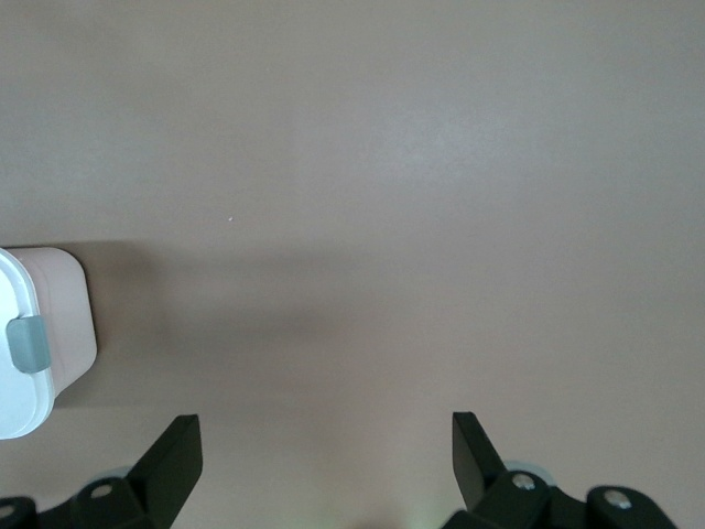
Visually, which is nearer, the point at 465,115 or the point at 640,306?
the point at 465,115

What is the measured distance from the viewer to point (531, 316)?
0.61 m

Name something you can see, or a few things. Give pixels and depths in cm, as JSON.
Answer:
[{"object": "box", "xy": [62, 320], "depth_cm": 54.6}]

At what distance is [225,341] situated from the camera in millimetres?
634

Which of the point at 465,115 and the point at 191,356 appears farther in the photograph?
the point at 191,356

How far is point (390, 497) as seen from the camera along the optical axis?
26.42 inches

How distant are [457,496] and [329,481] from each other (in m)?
0.20

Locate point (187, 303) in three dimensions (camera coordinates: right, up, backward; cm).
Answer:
(-24.6, -5.5, -62.5)

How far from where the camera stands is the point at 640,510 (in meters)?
0.09

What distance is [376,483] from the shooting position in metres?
0.67

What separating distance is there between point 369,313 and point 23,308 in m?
0.42

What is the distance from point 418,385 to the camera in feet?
2.08

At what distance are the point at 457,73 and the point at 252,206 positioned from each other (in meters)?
0.33

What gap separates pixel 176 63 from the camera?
1.853 feet

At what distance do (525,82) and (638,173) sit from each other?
19.7 centimetres

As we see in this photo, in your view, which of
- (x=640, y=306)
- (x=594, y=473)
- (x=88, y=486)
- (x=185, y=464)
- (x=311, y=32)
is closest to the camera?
(x=88, y=486)

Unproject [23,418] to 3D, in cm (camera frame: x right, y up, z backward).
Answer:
(-39.2, -18.0, -49.9)

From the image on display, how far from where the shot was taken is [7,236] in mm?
616
